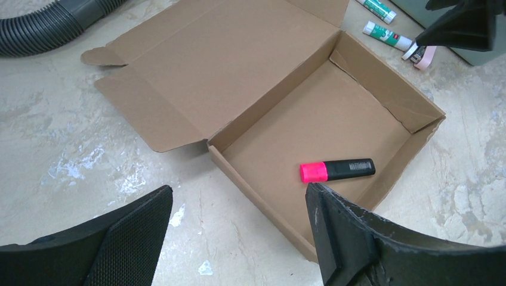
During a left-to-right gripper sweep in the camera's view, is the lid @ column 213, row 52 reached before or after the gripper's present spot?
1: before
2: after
1: before
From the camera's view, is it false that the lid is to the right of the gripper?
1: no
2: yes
2: yes
